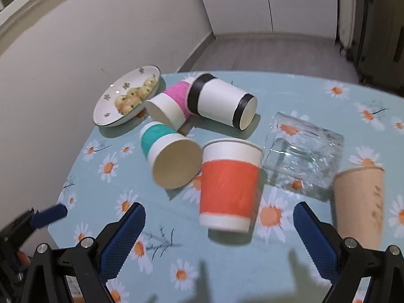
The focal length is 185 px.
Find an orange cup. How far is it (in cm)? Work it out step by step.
Pixel: (230, 185)
Edge pixels: (226, 231), (233, 138)
Size in pixels = sqrt((233 - 226)^2 + (231 - 138)^2) = 93 px
Actual size: about 9.4 cm
Distance from the camera = focal length * actual size / size in pixels = 185 * 9.4 / 93 = 18.7 cm
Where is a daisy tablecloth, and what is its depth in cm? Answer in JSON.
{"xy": [280, 279], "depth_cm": 16.5}
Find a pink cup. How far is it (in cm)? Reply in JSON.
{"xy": [171, 105], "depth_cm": 26.6}
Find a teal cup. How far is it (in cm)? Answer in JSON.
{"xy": [168, 157], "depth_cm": 21.6}
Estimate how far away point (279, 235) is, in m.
0.193
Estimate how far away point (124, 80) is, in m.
0.450
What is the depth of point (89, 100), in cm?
59.7
